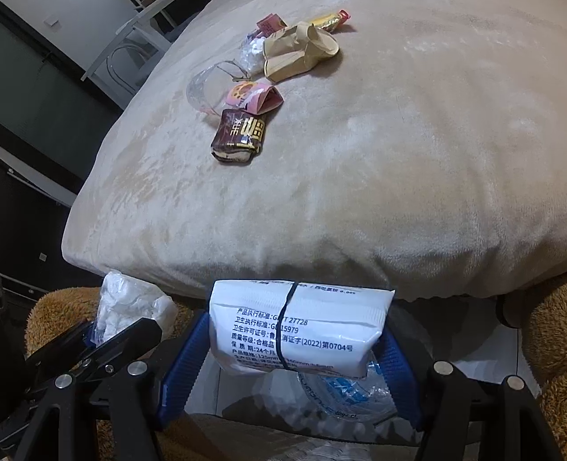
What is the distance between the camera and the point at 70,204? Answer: Approximately 109.4 cm.
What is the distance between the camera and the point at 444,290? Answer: Approximately 22.9 cm.
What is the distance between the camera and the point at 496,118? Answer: Approximately 16.6 cm.
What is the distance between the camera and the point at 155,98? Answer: Approximately 50.7 cm.
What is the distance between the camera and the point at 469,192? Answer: Approximately 16.4 cm.
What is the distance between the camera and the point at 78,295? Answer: Approximately 28.2 cm.
